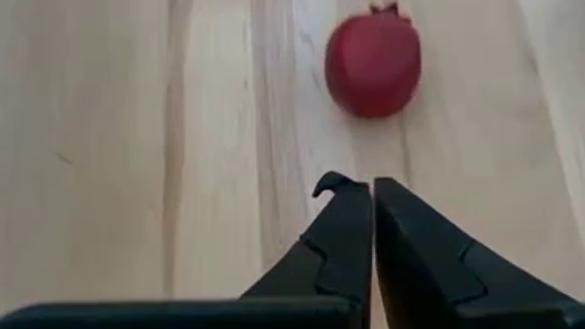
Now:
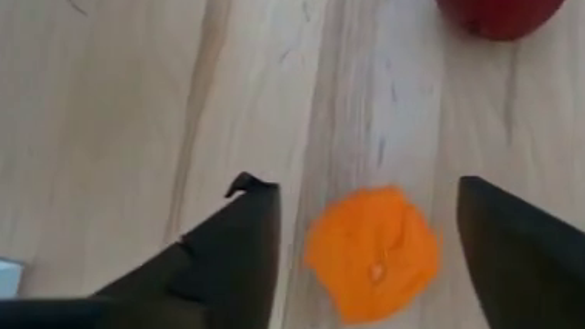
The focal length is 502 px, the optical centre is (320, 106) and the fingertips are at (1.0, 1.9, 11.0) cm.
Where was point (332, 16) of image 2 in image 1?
[261, 122]
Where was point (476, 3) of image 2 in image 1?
[355, 98]
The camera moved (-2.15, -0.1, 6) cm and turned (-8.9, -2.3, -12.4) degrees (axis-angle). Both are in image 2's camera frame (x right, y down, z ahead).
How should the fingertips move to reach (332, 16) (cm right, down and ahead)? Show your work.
Match in image 1: (261, 122)
Lens distortion: small
With the camera's turn undone = (261, 122) rotated by (8.9, 2.3, 12.4) degrees = (287, 33)
Disparity in x = 287 - 332 = -45 px
Pixels from centre = 287 - 320 = -33 px
Depth = (focal length × move right - pixels from centre × move ahead) / disparity = (502 × (-2.15) - (-33) × 6) / (-45) = (-1079.3 - (-198)) / (-45) = -881.3 / (-45) = 19.6 cm
Right of the camera = (x - centre x) × depth / focal length = (332 - 320) × 19.6 / 502 = 0.5 cm
Down from the camera = (y - centre y) × depth / focal length = (16 - 106) × 19.6 / 502 = -3.5 cm
Offset = (right, down, depth) - fingertips = (0.5, -3.5, 19.6) - (1.0, 1.9, 11.0) = (-0.5, -5.4, 8.6) cm
Is that point where the fingertips would close? no
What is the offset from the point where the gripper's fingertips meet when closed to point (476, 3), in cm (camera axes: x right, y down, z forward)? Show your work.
Match in image 1: (355, 98)
Lens distortion: small
With the camera's turn undone = (355, 98) rotated by (8.9, 2.3, 12.4) degrees = (385, 30)
Disparity in x = 385 - 476 = -91 px
Pixels from centre = 385 - 320 = 65 px
Depth = (focal length × move right - pixels from centre × move ahead) / disparity = (502 × (-2.15) - 65 × 6) / (-91) = (-1079.3 - 390) / (-91) = -1469.3 / (-91) = 16.1 cm
Right of the camera = (x - centre x) × depth / focal length = (476 - 320) × 16.1 / 502 = 5.0 cm
Down from the camera = (y - centre y) × depth / focal length = (3 - 106) × 16.1 / 502 = -3.3 cm
Offset = (right, down, depth) - fingertips = (5.0, -3.3, 16.1) - (1.0, 1.9, 11.0) = (4.0, -5.2, 5.1) cm
Is that point where the fingertips would close? no
